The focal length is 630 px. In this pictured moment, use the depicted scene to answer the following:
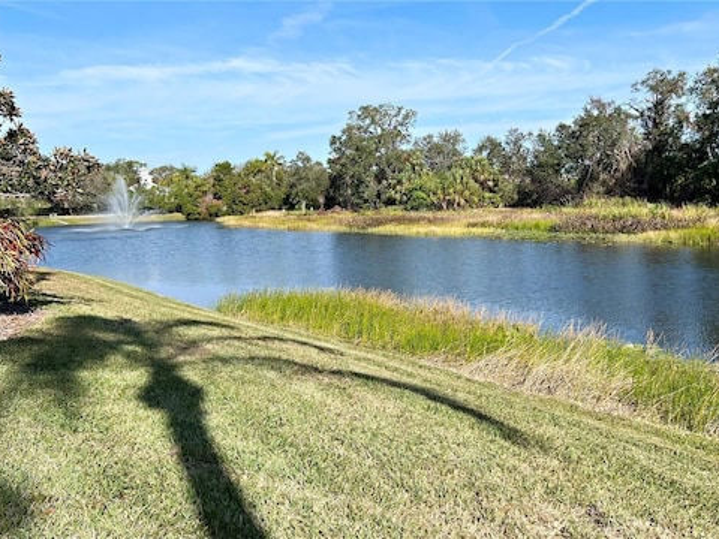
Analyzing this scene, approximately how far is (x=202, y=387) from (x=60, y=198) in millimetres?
3737

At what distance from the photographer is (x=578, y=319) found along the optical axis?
1387 centimetres

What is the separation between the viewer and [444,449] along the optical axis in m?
4.26

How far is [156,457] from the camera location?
12.4 ft

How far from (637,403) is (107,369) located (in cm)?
572

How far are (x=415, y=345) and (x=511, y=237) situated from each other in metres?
28.0

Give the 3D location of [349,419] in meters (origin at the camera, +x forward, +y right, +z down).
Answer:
(4.67, -0.07, 1.11)

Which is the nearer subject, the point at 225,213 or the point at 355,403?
the point at 355,403

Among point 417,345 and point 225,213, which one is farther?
point 225,213

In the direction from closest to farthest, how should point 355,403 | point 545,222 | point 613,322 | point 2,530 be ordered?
1. point 2,530
2. point 355,403
3. point 613,322
4. point 545,222

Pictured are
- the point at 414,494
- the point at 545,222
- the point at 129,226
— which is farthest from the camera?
the point at 129,226

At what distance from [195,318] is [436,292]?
32.6 feet

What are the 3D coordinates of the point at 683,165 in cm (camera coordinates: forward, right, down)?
(4915, 2573, -826)

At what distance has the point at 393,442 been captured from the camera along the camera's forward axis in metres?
4.32

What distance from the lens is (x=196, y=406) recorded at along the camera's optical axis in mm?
4650

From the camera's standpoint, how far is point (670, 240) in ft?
101

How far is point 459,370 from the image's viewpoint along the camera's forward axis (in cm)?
851

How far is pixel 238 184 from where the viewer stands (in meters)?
76.9

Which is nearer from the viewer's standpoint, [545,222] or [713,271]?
[713,271]

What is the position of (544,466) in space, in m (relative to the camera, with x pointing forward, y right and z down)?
(4.11, 1.21, 1.29)

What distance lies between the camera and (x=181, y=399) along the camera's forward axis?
188 inches

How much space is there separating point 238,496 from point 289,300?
9262mm

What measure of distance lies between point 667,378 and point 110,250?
1294 inches
